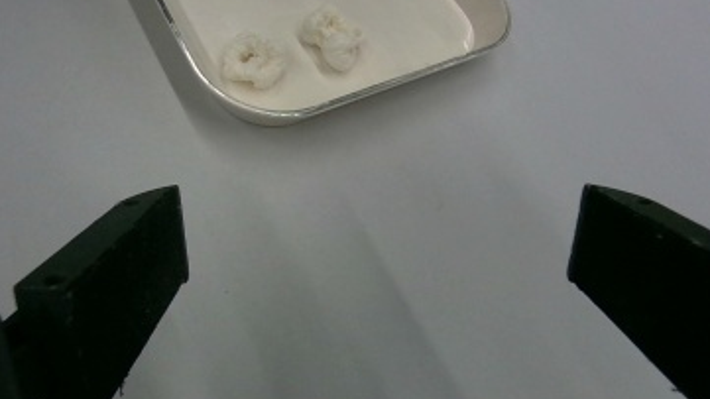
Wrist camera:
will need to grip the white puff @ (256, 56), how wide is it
about 2.2 centimeters
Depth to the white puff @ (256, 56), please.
about 15.6 centimeters
